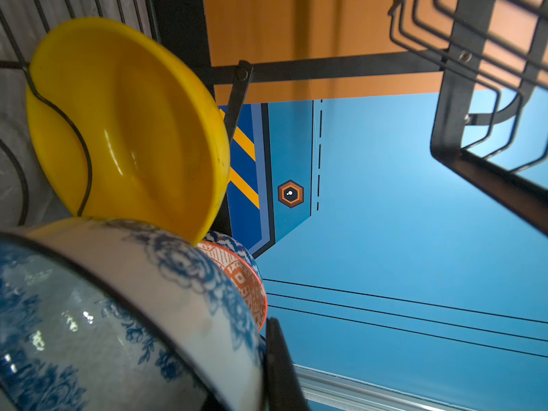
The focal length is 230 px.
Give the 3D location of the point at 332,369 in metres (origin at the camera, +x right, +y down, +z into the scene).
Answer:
(0.136, 0.363, 0.570)

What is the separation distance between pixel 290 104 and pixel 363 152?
12.2 cm

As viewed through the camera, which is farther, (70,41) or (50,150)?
(50,150)

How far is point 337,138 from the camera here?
335mm

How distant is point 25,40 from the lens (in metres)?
0.116

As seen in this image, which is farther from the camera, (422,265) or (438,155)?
(422,265)

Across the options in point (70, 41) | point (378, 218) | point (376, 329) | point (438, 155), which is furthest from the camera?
point (376, 329)

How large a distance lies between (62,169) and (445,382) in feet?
2.299

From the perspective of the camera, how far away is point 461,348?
0.456 m

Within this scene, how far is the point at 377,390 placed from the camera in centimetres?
54.9

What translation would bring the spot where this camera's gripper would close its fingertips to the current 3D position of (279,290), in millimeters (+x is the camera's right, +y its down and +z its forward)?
(16, 120, 400)

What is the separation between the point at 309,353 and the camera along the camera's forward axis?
565mm

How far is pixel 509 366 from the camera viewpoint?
44.8 centimetres

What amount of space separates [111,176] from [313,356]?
584 millimetres

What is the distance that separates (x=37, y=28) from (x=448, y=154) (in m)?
0.264

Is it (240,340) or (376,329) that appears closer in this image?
(240,340)

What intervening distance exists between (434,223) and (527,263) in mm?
137

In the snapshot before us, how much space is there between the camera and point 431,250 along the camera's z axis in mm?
381

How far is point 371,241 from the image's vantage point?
39.7 centimetres

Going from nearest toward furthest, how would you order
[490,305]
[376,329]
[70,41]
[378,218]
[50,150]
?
[70,41], [50,150], [378,218], [490,305], [376,329]

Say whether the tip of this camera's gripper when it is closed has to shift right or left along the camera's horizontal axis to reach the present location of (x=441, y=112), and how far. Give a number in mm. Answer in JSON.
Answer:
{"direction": "right", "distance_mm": 116}

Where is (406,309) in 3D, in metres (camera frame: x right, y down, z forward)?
(0.240, 0.177, 0.443)

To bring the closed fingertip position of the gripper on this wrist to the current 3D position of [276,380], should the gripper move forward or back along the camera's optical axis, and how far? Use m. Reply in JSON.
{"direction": "back", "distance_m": 0.030}

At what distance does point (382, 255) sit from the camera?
15.93 inches

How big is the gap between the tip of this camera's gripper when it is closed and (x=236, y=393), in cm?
4.0

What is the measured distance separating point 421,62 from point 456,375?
58.4cm

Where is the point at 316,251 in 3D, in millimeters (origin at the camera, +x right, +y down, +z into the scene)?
(75, 77, 429)
